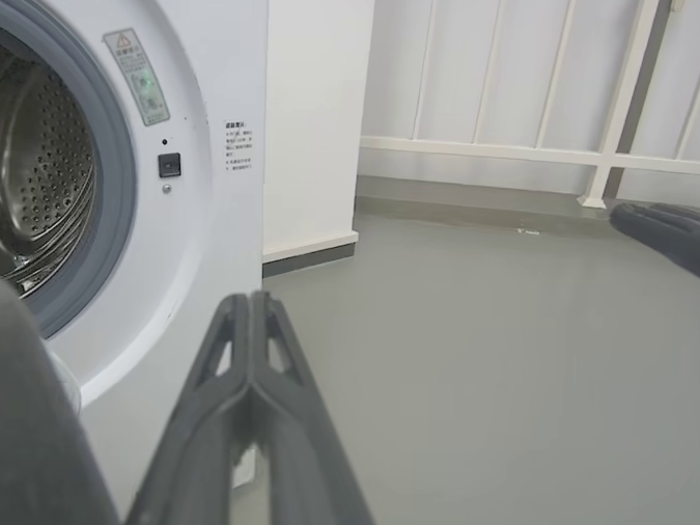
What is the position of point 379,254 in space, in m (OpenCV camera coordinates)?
(0.078, -0.022, 1.509)

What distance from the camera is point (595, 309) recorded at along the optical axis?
52.90 inches

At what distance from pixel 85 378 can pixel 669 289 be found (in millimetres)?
1402

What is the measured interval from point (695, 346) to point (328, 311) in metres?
0.805

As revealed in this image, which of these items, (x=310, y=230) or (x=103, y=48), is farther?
(x=310, y=230)

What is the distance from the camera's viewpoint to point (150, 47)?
0.412 meters

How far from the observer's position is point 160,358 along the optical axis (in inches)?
20.23

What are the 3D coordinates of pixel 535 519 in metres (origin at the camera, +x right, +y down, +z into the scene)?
(0.255, 0.357, 0.742)

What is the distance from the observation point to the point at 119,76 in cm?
40.6

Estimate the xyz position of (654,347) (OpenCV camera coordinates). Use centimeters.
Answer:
(65.2, 18.5, 120.9)

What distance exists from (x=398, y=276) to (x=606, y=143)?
0.823 m

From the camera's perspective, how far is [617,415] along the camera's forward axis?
3.207ft

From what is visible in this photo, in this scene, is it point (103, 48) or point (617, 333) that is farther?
point (617, 333)

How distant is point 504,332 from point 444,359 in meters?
0.194

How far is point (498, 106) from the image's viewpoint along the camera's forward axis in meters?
1.564

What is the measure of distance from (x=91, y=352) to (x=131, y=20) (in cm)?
31.3

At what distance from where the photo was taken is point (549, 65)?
1.615m

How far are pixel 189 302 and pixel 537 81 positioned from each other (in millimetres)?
1417

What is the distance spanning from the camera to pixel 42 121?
0.686 metres

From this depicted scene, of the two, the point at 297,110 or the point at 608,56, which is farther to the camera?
the point at 608,56

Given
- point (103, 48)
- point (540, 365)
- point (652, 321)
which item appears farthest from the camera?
point (652, 321)

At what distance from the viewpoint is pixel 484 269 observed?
149.8 centimetres

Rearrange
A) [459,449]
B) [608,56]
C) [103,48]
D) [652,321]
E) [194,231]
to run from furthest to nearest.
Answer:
[608,56] → [652,321] → [459,449] → [194,231] → [103,48]
